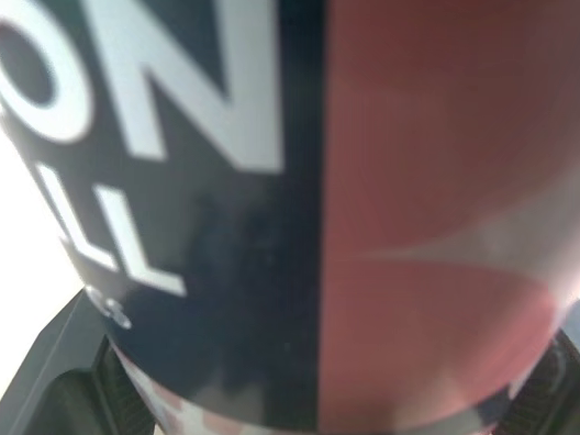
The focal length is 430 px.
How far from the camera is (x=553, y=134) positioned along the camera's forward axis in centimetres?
3.9

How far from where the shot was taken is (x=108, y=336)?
60mm

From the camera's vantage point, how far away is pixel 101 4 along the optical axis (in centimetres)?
3.4

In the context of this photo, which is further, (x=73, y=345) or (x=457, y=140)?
(x=73, y=345)

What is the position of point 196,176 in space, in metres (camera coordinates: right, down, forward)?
(-0.009, -0.004, 0.040)

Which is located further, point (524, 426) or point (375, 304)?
point (524, 426)

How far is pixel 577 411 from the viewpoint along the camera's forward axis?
0.200 feet

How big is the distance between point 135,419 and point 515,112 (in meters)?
0.07

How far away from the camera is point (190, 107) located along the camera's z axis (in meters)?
0.04

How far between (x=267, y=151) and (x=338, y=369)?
0.03 m

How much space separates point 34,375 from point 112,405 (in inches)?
0.47

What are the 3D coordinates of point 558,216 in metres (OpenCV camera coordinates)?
(0.028, 0.000, 0.045)

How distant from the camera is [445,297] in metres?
0.05

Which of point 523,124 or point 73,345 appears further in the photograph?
point 73,345

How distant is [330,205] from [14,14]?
34 millimetres

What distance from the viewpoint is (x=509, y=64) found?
0.115ft

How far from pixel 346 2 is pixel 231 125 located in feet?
0.04

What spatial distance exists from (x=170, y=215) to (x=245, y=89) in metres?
0.02

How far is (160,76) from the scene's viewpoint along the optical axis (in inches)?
1.43

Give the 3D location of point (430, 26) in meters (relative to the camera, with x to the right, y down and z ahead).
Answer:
(0.010, -0.014, 0.033)

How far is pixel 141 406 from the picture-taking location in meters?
0.07
